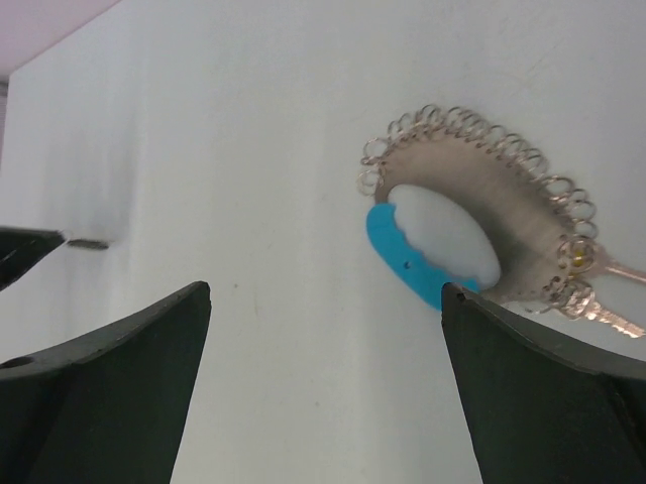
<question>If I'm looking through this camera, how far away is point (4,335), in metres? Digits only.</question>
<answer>0.640</answer>
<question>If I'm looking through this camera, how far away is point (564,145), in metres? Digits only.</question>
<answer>0.278</answer>
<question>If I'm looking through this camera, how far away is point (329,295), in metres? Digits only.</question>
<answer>0.356</answer>
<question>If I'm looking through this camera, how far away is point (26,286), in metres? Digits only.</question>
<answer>0.627</answer>
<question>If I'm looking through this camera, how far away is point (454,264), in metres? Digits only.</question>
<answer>0.306</answer>
